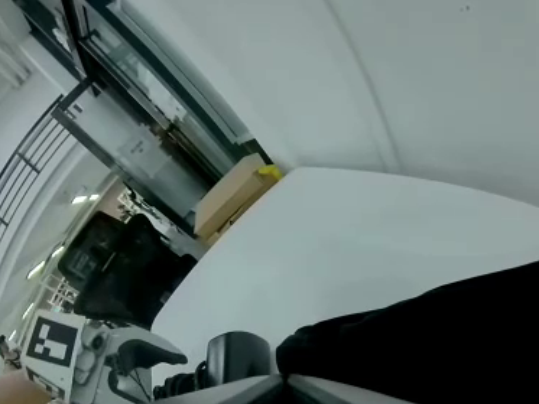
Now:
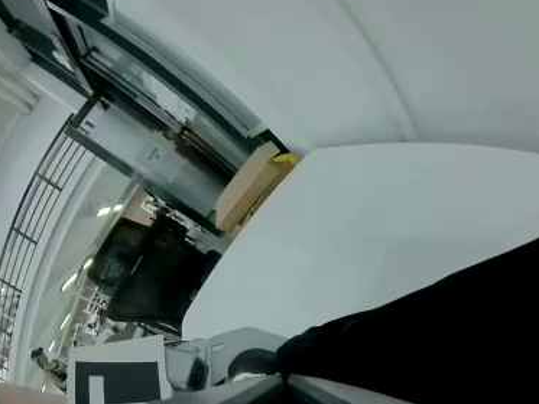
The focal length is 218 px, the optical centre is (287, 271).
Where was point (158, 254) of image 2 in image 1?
[131, 252]
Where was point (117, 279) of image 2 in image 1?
[87, 272]
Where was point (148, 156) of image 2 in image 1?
[131, 149]
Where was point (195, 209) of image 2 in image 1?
[173, 209]
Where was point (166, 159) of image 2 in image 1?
[150, 154]
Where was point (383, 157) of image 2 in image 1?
[363, 185]
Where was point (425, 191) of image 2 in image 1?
[399, 222]
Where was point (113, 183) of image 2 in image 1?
[92, 172]
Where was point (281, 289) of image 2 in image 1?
[254, 302]
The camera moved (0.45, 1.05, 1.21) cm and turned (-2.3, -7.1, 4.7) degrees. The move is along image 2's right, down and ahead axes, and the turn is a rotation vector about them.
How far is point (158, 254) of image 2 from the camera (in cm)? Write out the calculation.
Match in image 1: (131, 252)
Lens distortion: too large to triangulate
Depth by eye: about 91.2 cm
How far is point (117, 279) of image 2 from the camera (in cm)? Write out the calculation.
Match in image 1: (87, 272)
Lens distortion: too large to triangulate
Depth by eye: about 78.4 cm
